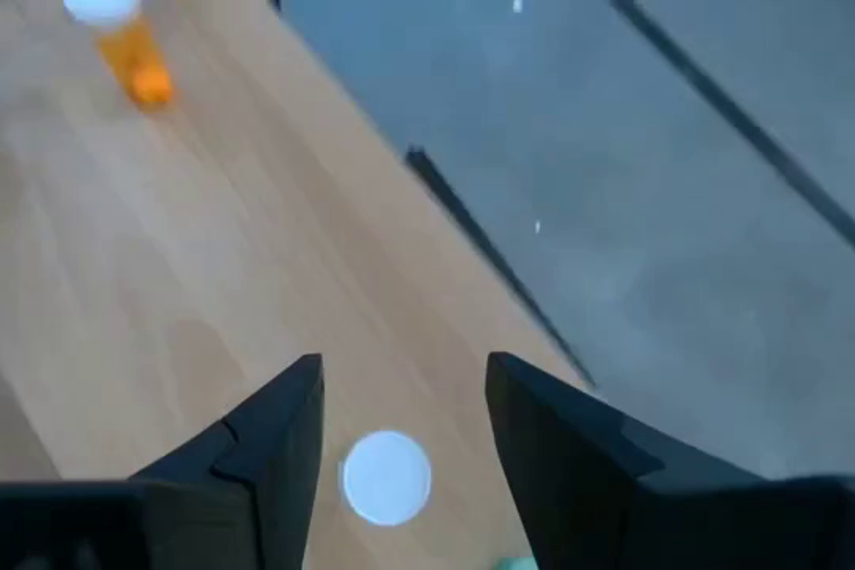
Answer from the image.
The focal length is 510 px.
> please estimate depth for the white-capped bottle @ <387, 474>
I'd say 0.149 meters.
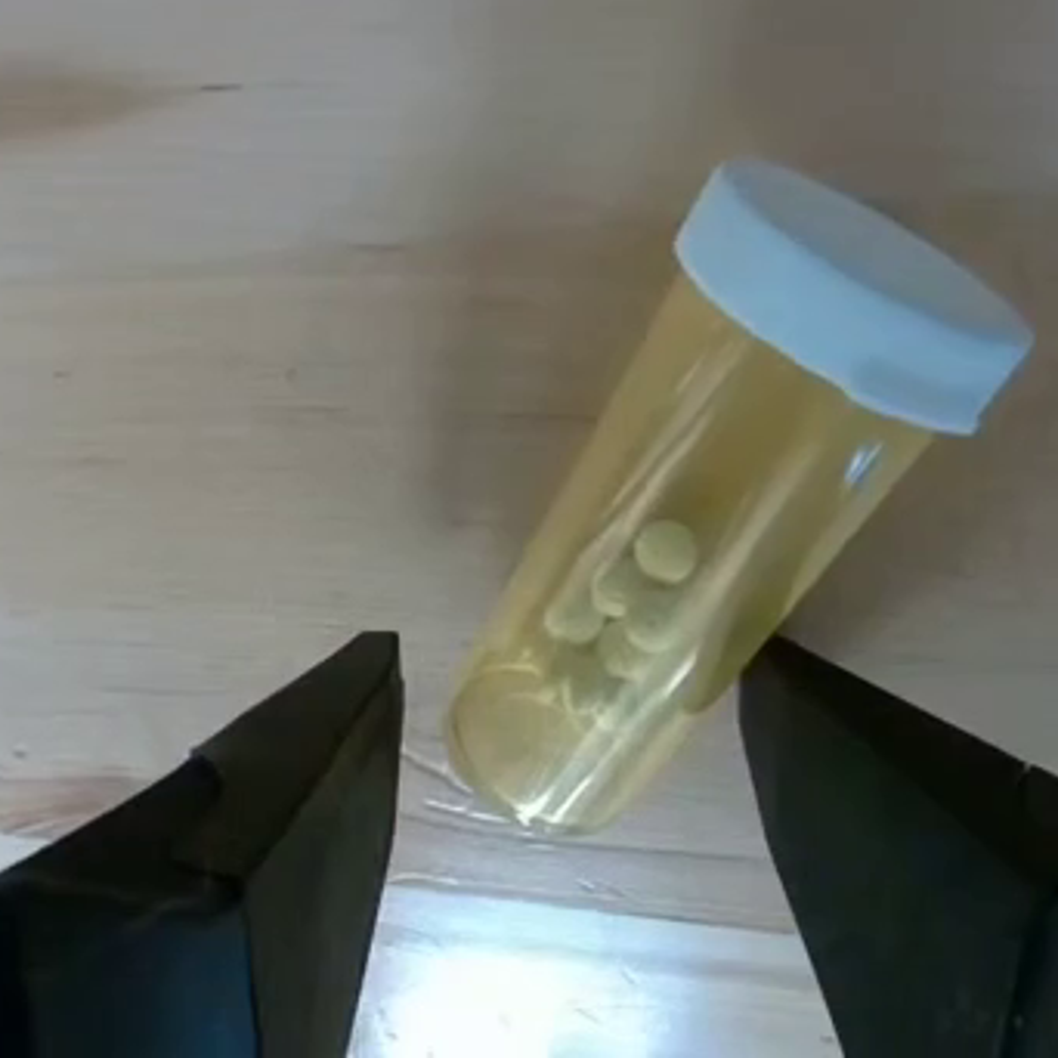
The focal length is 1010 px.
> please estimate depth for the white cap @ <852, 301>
I'd say 0.074 meters.
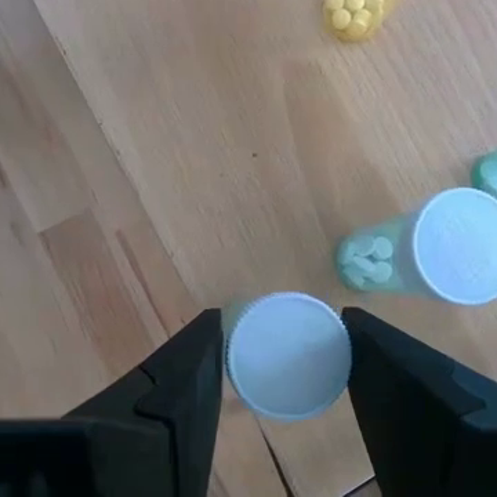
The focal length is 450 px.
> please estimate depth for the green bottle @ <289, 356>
I'd say 0.092 meters.
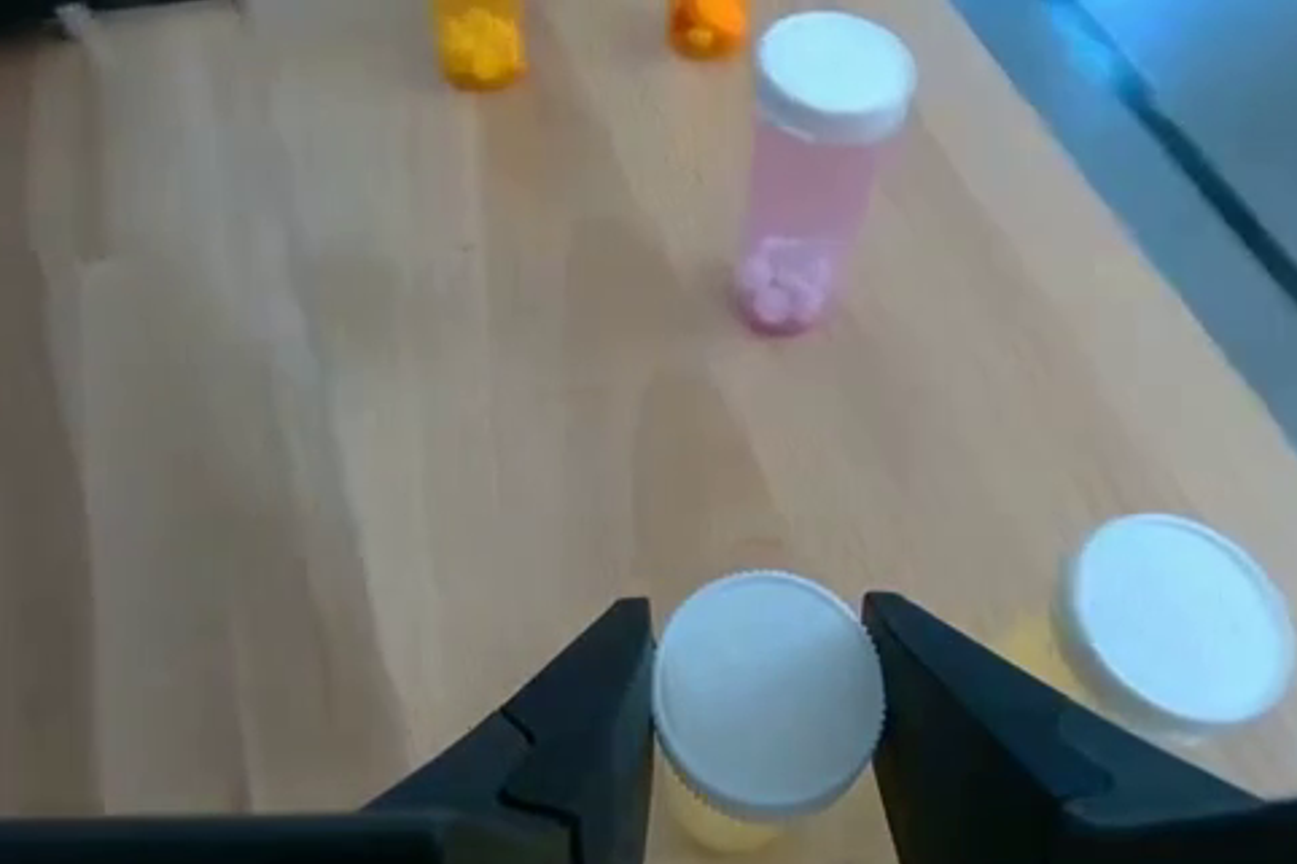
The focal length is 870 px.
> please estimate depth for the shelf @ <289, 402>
I'd say 0.347 meters.
